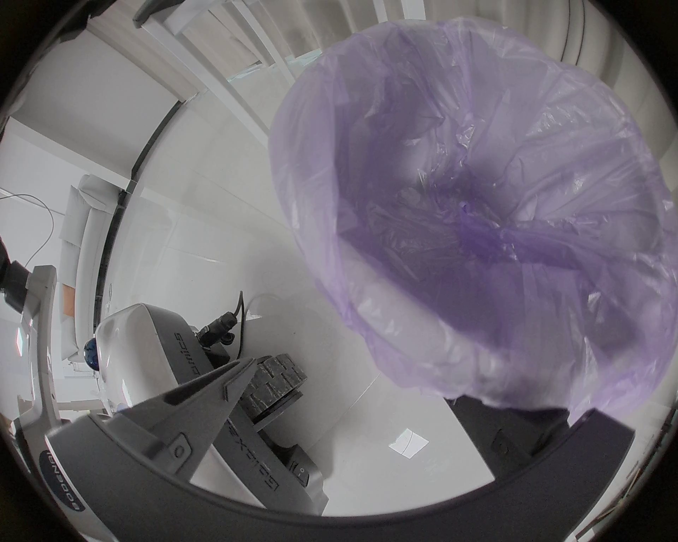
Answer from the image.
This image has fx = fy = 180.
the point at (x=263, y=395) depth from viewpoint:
17.1 cm
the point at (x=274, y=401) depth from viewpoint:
17.2 cm
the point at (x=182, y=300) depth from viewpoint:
43.1 cm
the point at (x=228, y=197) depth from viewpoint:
43.2 cm
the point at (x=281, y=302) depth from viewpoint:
32.1 cm
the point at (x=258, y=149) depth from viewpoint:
43.2 cm
